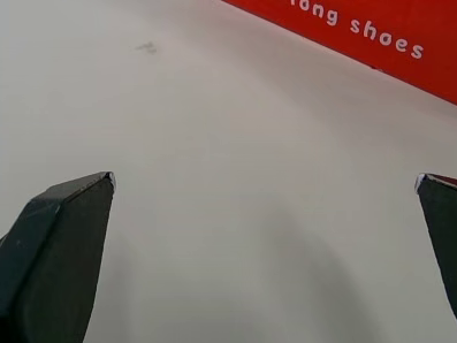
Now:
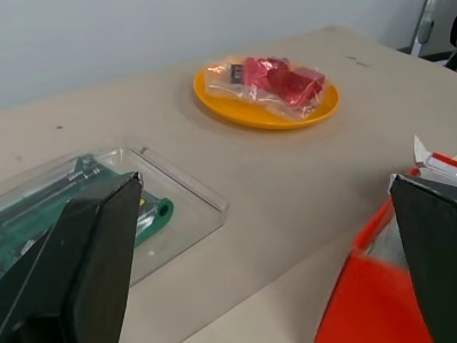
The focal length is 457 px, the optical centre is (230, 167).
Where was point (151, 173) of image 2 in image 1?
out of view
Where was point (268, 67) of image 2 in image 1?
out of view
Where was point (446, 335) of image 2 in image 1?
on the gripper
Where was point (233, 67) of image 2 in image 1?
out of view
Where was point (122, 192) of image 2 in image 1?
on the gripper
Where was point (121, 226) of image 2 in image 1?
on the gripper
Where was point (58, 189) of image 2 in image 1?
out of view
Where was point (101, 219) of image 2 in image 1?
on the gripper
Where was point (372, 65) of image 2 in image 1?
out of view
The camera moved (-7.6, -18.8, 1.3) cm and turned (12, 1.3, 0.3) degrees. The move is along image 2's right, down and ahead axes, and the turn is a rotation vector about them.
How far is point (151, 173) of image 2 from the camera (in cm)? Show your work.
In image 1: out of view, so can't triangulate
Depth by eye ≈ 45.5 cm
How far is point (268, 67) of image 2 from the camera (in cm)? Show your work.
In image 1: out of view, so can't triangulate
Depth by eye ≈ 58.4 cm
